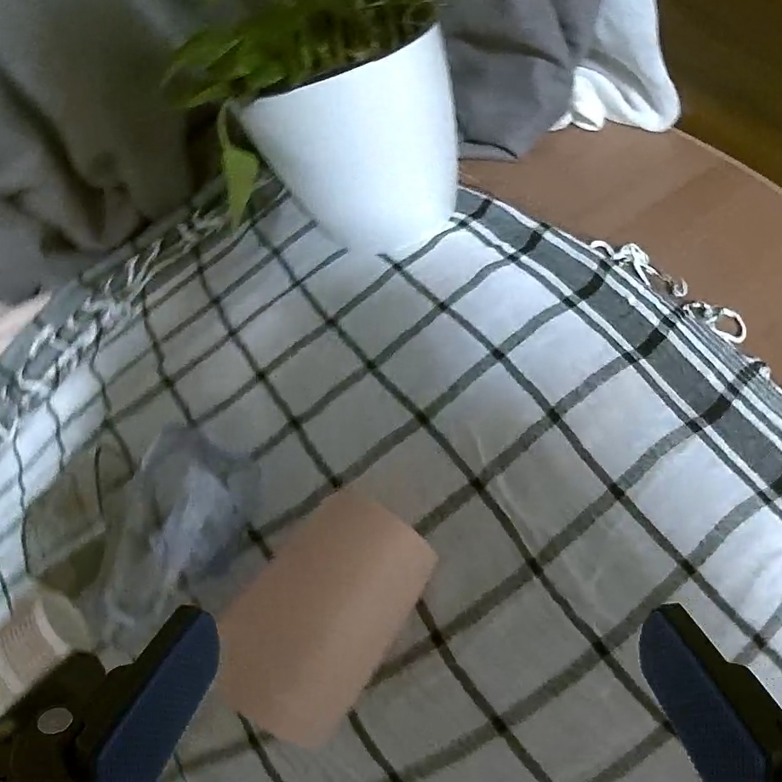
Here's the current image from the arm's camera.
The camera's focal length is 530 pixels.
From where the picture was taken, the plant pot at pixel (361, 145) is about 27.3 cm away.
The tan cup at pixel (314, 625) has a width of 6.4 cm.
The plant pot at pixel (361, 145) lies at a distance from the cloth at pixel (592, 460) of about 22.8 cm.
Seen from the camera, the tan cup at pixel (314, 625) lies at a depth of 20.4 cm.
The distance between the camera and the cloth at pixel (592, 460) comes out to 27.0 cm.
